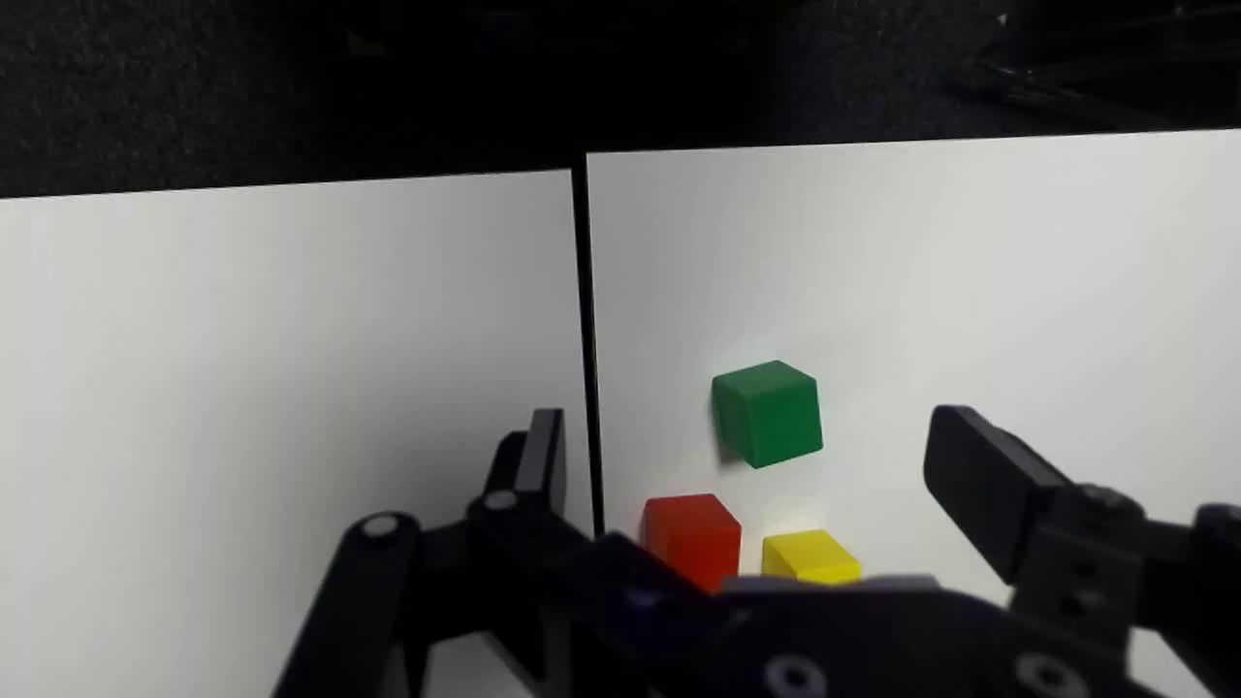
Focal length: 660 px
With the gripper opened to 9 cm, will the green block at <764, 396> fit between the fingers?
Yes.
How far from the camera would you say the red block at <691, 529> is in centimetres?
That's 42.0 cm.
